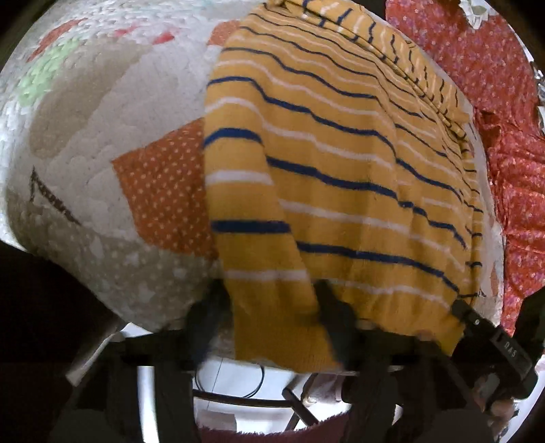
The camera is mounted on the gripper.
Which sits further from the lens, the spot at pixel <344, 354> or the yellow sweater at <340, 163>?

the yellow sweater at <340, 163>

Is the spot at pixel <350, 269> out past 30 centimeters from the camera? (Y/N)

N

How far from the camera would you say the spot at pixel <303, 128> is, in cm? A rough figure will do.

12 centimeters

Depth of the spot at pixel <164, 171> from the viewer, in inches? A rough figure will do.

4 inches

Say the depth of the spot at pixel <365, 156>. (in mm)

120 millimeters

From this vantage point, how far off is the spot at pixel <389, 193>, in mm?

119 millimeters

